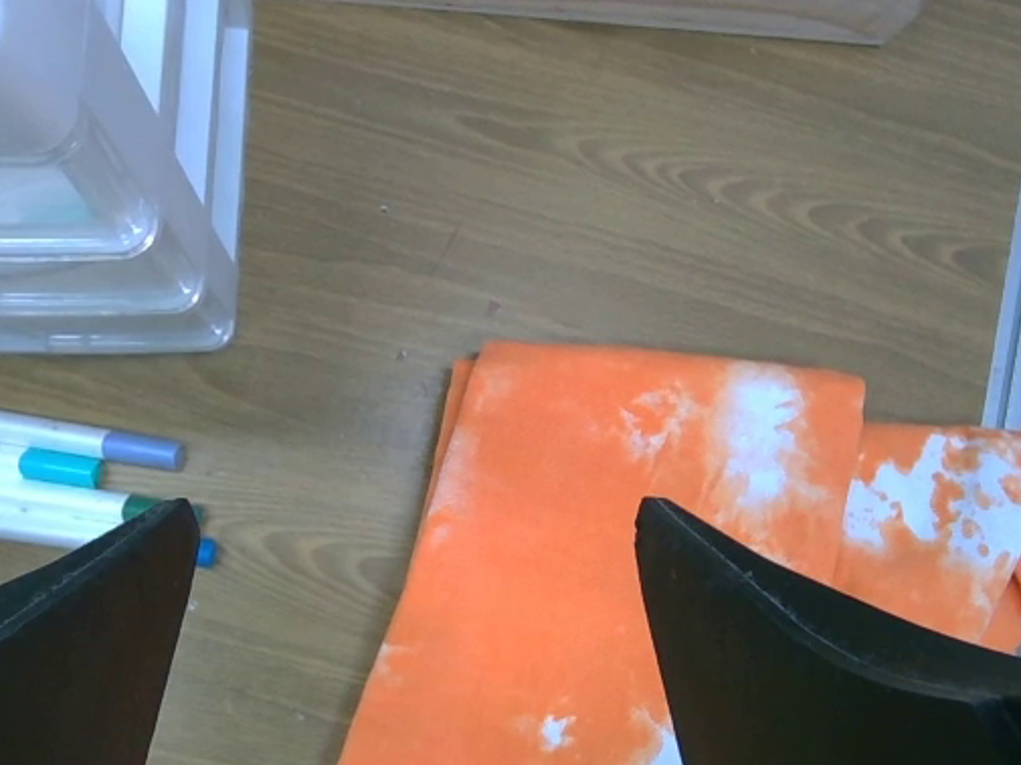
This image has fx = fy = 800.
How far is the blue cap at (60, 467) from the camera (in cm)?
32.2
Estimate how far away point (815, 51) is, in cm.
39.6
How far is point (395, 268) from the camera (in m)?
0.361
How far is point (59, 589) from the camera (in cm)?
10.1
